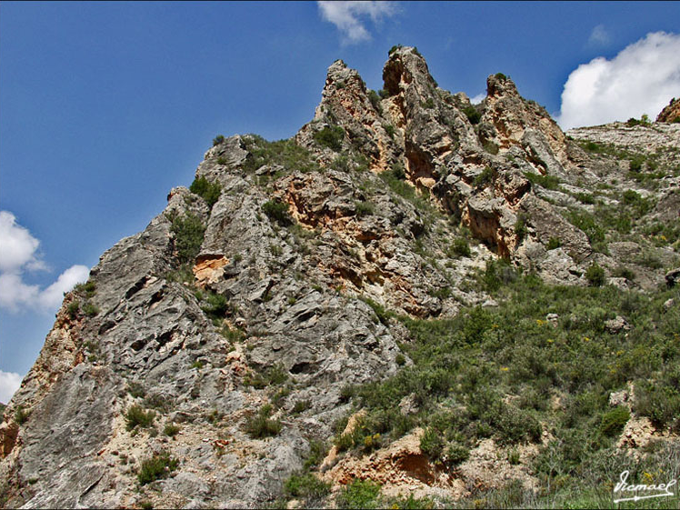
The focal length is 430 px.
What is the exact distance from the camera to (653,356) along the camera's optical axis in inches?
425

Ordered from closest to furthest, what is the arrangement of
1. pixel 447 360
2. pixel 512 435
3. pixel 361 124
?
pixel 512 435 → pixel 447 360 → pixel 361 124

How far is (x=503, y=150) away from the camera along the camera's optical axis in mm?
30196

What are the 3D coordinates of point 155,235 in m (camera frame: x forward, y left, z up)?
(19.06, 8.22, 0.86)

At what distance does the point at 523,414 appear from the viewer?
9.92 meters

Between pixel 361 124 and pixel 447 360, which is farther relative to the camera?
pixel 361 124

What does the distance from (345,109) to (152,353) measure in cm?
2230

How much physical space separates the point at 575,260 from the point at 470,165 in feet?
28.1

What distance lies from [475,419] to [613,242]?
50.1 feet

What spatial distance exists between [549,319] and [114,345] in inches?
601

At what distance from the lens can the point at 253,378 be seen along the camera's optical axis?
13823 millimetres

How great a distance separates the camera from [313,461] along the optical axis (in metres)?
10.9

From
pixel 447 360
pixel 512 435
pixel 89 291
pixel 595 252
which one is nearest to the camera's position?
pixel 512 435

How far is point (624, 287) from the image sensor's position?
17.7 m

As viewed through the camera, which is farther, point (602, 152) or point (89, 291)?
point (602, 152)

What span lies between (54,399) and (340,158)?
17432 millimetres

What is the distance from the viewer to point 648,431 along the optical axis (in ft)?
28.4

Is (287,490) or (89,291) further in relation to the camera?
(89,291)

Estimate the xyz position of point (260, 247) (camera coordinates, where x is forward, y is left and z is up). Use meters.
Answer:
(18.24, 3.40, 0.32)

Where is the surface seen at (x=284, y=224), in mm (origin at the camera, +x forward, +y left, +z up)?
(20837, 2730, 1513)

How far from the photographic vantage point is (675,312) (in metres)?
12.9

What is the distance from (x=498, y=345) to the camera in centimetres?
1450

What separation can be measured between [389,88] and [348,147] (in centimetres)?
1036
